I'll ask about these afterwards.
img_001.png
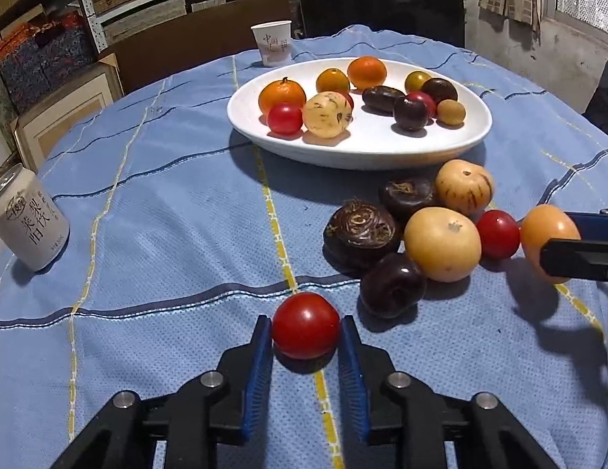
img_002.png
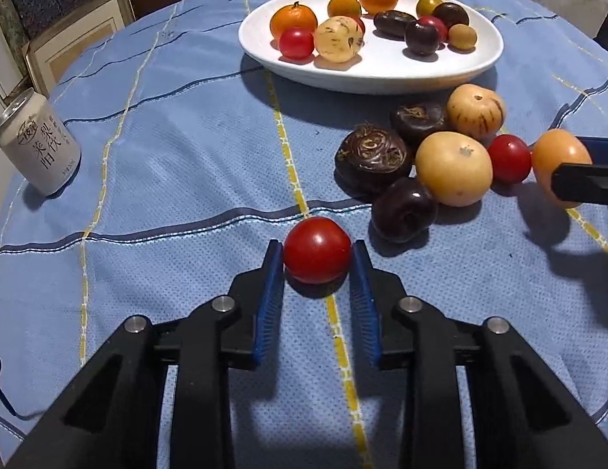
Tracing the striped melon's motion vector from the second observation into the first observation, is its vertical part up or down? Down
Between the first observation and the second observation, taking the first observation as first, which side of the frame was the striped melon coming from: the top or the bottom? The bottom
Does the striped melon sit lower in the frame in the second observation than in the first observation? No
